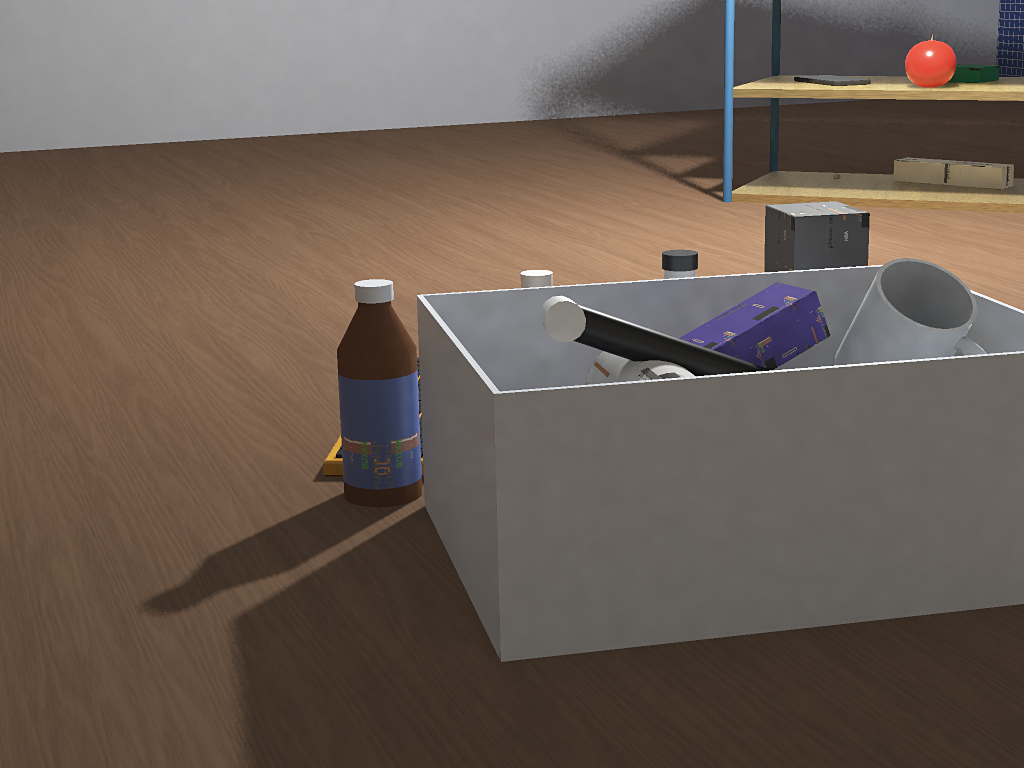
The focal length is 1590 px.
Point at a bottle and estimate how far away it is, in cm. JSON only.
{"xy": [379, 403], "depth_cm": 123.7}
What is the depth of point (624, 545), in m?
0.973
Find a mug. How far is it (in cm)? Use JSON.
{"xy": [920, 303], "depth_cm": 109.7}
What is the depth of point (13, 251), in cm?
245.8
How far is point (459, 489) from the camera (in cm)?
108.3
